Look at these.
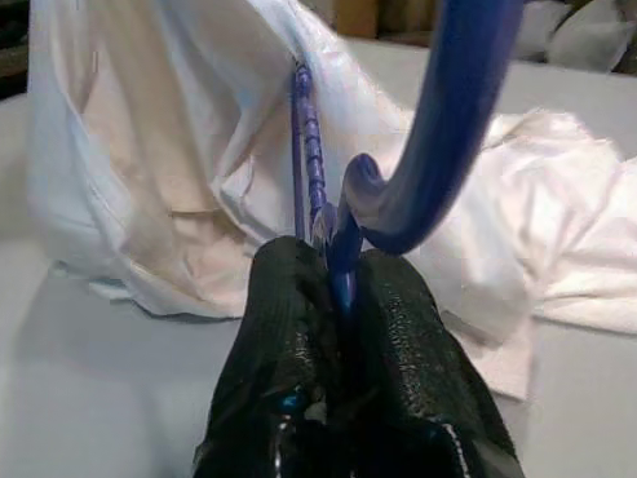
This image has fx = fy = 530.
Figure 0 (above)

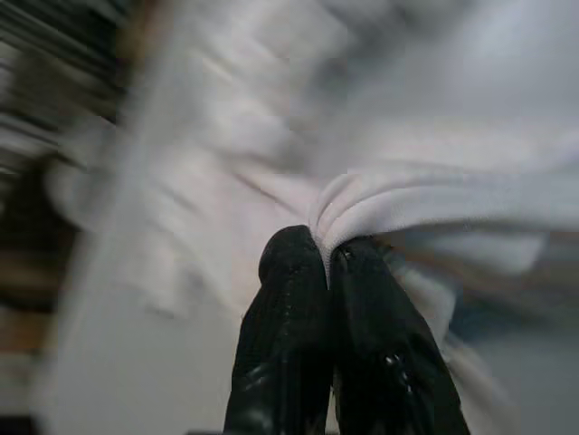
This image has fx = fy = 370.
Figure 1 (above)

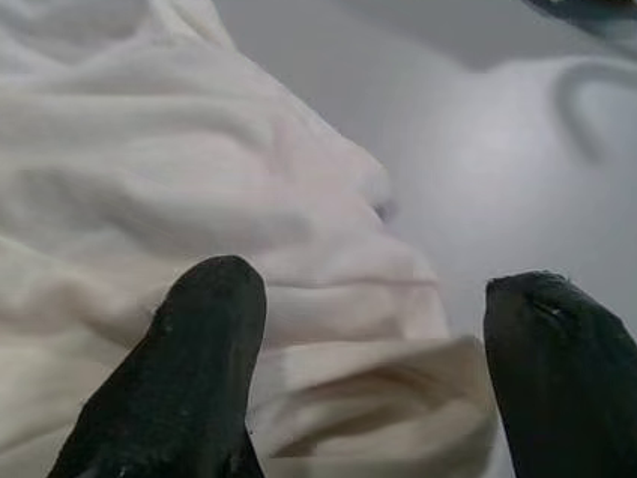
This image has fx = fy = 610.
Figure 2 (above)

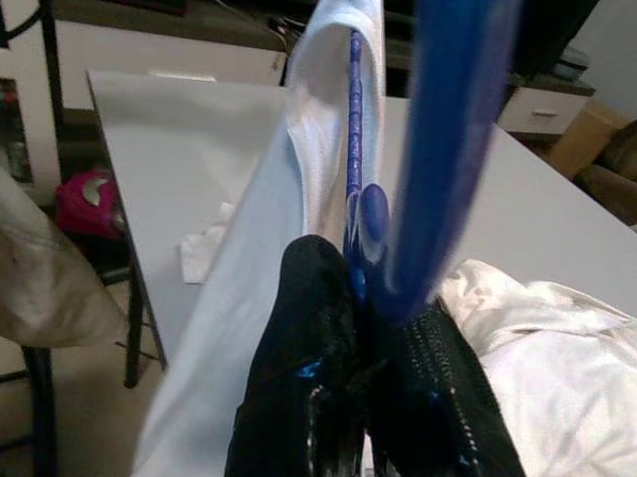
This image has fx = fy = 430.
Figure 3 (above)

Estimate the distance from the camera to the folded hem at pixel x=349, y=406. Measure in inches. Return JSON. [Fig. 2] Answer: {"answer_in": 4}
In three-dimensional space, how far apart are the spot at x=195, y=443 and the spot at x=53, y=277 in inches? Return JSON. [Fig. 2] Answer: {"answer_in": 3}
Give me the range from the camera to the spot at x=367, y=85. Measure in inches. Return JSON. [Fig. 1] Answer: {"answer_in": 10}
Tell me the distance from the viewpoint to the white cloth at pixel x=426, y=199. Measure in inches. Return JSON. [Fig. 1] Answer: {"answer_in": 3}
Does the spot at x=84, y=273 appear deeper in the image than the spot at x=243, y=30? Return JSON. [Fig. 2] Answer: {"answer": false}
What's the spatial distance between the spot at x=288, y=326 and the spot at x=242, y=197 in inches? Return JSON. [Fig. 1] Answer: {"answer_in": 9}
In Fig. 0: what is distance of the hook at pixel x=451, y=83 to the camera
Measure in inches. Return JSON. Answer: {"answer_in": 2}
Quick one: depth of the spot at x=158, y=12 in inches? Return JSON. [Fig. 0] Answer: {"answer_in": 8}
